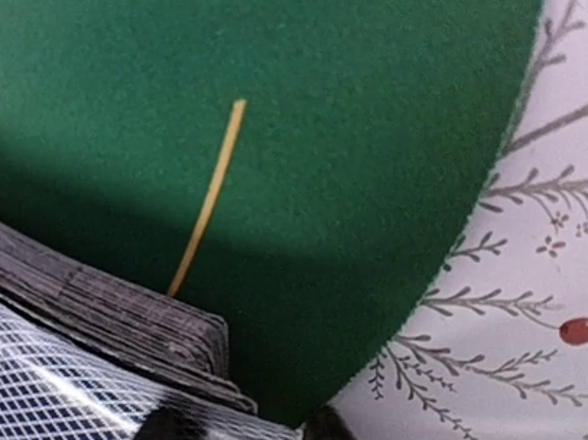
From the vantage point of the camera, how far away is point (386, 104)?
65 mm

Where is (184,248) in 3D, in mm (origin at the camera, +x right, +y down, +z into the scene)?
(-20, 5, 88)

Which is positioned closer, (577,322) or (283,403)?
(577,322)

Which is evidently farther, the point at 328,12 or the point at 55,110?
the point at 55,110

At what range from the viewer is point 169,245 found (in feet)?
0.292

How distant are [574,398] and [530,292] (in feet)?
0.083

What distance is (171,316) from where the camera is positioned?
0.086 m

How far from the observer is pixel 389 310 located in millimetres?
78

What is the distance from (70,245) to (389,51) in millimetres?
78

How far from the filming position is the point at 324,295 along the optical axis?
81 mm

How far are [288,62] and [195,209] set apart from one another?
31mm

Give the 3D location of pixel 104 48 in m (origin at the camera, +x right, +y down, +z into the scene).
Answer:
(-0.032, -0.029, 0.076)

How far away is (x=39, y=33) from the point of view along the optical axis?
0.080 meters

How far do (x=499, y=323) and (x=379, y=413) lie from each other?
3.1 centimetres

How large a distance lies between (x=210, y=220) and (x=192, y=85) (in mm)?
23

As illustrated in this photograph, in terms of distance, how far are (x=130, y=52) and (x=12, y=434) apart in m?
0.095

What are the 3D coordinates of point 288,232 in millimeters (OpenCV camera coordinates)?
(-1, 2, 79)

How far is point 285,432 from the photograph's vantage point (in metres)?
0.086

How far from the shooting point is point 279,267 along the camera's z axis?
82 mm

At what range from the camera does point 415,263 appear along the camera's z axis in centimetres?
7.3

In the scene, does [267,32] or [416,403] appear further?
[416,403]
